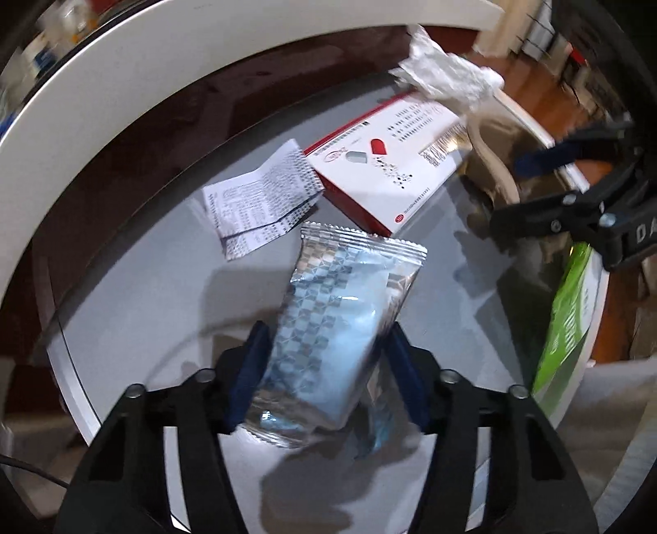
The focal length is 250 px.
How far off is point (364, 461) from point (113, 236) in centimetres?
20.7

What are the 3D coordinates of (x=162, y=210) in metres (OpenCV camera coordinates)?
(-0.105, -0.038, 0.135)

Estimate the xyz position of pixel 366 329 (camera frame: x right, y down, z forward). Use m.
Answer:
(0.015, 0.023, 0.093)

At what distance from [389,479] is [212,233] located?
169 millimetres

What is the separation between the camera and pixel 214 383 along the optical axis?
0.230 ft

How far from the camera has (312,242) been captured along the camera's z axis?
101mm

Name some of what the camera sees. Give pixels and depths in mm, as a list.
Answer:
- folded leaflet [258,206]: 131 mm
- round grey table [164,311]: 119 mm

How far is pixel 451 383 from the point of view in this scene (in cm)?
6.7

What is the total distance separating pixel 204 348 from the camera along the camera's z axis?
115mm

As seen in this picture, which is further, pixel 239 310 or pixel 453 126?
pixel 453 126

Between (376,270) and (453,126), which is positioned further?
(453,126)

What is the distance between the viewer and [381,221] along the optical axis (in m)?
0.12

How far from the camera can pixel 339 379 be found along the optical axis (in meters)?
0.09

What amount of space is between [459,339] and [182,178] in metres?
0.20

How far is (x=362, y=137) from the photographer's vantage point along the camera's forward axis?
13.3 cm

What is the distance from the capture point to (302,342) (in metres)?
0.09

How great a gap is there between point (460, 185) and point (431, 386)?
14.1 cm

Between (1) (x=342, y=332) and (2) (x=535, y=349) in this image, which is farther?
(2) (x=535, y=349)
